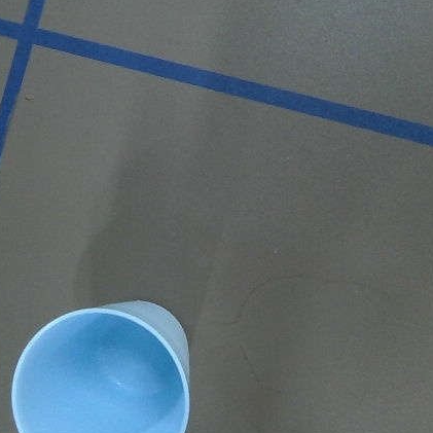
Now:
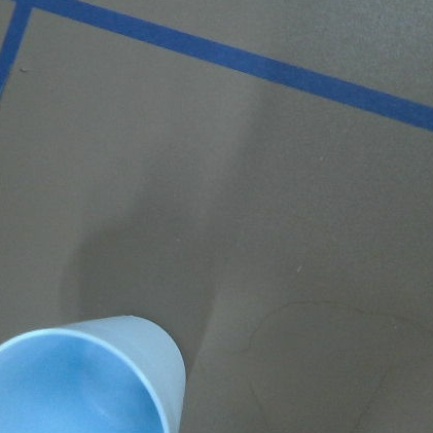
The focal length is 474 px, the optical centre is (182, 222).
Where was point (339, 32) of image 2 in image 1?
[295, 54]
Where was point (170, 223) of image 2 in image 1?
[165, 221]
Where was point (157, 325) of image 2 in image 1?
[161, 306]
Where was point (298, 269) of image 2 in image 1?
[275, 251]
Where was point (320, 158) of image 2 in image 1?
[286, 159]
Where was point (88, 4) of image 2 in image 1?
[82, 39]
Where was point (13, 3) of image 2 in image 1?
[16, 41]
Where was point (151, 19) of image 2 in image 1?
[137, 49]
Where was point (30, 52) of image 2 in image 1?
[33, 82]
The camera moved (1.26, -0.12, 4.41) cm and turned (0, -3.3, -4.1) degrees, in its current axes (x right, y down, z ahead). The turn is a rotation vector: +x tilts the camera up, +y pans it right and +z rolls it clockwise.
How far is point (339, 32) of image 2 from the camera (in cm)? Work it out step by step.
Same point in image 1: (295, 54)
Lens distortion: small
Without the rotation = (295, 54) rotated by (0, 3.3, 4.1) degrees = (336, 61)
Parallax in y = 61 − 32 = 29 px
Pixels from centre = 61 − 222 = -161 px
Depth = (focal length × move down − pixels from centre × move ahead) / parallax = (474 × (-0.12) − (-161) × 4.41) / 29 = (-56.88 − (-710.01)) / 29 = 653.13 / 29 = 22.5 cm
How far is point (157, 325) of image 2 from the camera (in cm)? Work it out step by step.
Same point in image 1: (161, 306)
Lens distortion: small
Without the rotation = (161, 306) rotated by (0, 3.3, 4.1) degrees = (182, 305)
Parallax in x = 182 − 157 = 25 px
Pixels from centre = 182 − 182 = 0 px
Depth = (focal length × move right − pixels from centre × move ahead) / parallax = (474 × 1.26 − 0 × 4.41) / 25 = (597.24 − 0) / 25 = 597.24 / 25 = 23.9 cm
